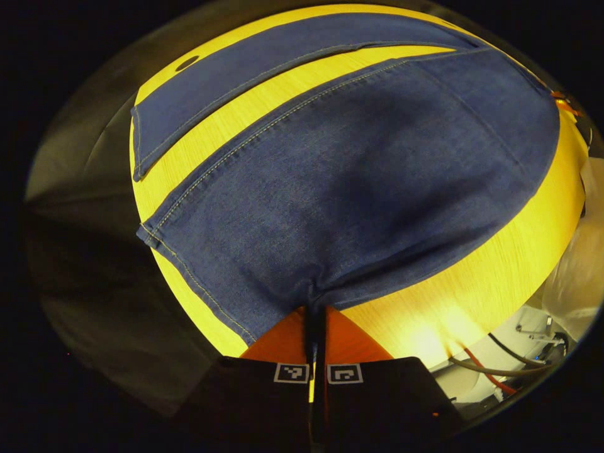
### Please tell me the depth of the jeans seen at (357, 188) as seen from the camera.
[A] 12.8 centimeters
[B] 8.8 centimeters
A

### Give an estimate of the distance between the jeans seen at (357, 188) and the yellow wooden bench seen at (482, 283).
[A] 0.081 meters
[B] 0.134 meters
B

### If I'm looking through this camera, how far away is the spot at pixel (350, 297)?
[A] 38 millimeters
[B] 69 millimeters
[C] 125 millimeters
C

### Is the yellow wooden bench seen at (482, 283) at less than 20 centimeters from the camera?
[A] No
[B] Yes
B

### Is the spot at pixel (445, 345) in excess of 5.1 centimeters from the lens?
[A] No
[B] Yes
B

